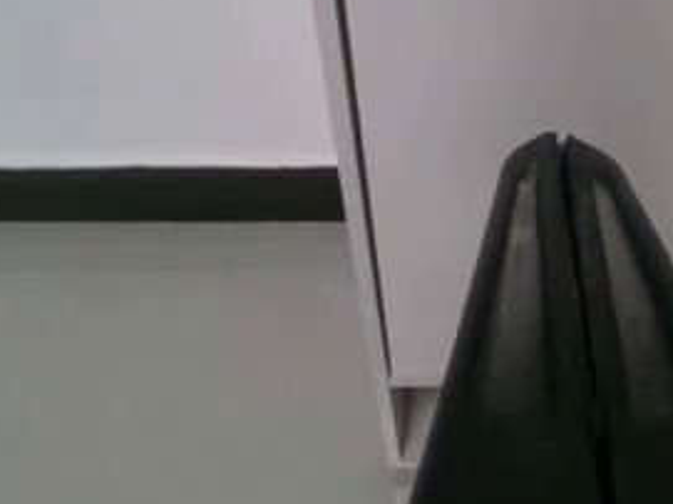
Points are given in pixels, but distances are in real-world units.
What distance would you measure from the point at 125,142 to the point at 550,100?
0.371 meters

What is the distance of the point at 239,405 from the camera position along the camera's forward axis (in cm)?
52.5

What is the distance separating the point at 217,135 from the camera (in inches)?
21.56

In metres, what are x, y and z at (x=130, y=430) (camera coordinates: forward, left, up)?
(0.528, 0.121, -0.107)

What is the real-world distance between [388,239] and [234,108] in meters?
0.247

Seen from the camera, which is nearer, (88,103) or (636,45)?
(636,45)

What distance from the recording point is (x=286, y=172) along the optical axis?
21.90 inches

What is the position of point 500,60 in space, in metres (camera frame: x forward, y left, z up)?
(0.244, -0.050, 0.060)

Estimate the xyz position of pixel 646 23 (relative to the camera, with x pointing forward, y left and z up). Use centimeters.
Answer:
(22.8, -9.2, 6.9)

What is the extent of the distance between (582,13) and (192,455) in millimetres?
376

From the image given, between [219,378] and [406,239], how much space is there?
259 millimetres

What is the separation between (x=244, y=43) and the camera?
19.36 inches

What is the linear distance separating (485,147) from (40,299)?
1.323 ft

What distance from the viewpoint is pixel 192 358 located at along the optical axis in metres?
0.547

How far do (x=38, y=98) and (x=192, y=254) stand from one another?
139 mm

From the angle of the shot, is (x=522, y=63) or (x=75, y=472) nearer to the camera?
(x=522, y=63)

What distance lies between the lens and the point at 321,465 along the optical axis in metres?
0.497

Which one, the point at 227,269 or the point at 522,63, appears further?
the point at 227,269

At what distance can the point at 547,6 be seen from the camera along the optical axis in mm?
227

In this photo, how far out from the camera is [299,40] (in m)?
0.485

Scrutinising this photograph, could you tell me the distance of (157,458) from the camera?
0.515 meters
